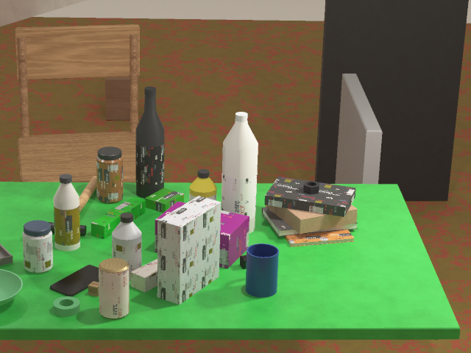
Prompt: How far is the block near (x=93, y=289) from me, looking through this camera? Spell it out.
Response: Two hundred eighty-one centimetres

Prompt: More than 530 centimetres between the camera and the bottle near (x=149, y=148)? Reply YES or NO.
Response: NO

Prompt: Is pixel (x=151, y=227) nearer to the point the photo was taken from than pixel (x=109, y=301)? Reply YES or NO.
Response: NO

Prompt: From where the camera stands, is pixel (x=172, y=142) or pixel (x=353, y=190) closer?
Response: Pixel (x=353, y=190)

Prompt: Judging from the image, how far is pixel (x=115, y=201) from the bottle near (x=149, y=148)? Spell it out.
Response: Seventeen centimetres

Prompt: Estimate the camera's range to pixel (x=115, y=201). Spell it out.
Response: Three hundred twenty-nine centimetres

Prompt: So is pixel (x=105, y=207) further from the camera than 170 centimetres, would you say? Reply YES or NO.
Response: YES

